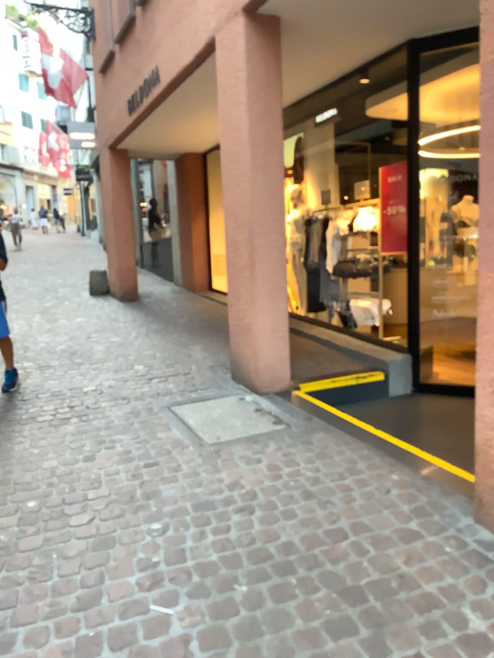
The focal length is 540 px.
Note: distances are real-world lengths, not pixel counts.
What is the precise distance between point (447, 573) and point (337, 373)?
8.84 feet

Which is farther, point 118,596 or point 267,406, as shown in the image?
point 267,406

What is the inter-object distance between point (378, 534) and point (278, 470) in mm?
707

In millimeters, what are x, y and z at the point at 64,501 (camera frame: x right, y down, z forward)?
(-835, 826, 2480)

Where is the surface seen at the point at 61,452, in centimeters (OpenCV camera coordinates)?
(-103, 73, 301)

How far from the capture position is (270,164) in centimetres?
377

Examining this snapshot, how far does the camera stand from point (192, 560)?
2020 millimetres

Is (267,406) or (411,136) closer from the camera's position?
(267,406)

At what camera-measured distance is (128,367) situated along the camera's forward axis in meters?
4.62

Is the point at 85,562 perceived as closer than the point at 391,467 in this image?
Yes

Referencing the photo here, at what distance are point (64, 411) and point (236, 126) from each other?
233cm

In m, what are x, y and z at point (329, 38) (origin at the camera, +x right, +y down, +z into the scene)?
(0.63, -2.14, 4.07)

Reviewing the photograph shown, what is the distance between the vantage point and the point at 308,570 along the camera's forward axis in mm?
1936

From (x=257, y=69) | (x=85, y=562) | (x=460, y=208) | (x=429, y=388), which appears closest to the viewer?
(x=85, y=562)

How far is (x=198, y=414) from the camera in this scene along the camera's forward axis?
3.58 m

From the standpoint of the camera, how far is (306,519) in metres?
2.26

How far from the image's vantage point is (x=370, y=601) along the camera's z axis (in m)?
1.77

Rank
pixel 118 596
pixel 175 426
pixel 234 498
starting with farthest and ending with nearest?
pixel 175 426
pixel 234 498
pixel 118 596

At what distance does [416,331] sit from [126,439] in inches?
101

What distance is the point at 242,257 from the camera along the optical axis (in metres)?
3.84

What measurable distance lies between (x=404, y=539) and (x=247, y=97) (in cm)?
296

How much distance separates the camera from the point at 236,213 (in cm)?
383

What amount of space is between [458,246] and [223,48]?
234 cm
